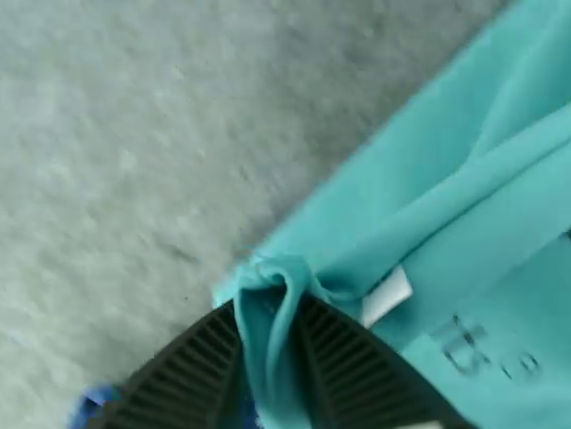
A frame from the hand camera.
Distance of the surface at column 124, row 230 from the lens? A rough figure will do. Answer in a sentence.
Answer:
The camera sees the surface at column 124, row 230 at a depth of 21 cm.
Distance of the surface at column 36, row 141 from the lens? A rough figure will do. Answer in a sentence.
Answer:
The camera sees the surface at column 36, row 141 at a depth of 22 cm.
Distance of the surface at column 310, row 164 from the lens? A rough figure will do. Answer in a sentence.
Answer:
The camera sees the surface at column 310, row 164 at a depth of 19 cm.
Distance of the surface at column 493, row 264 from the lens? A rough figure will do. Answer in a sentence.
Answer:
The camera sees the surface at column 493, row 264 at a depth of 14 cm.
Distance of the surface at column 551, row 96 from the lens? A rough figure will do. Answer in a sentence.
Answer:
The camera sees the surface at column 551, row 96 at a depth of 15 cm.
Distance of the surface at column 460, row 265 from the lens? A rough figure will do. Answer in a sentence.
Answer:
The camera sees the surface at column 460, row 265 at a depth of 14 cm.
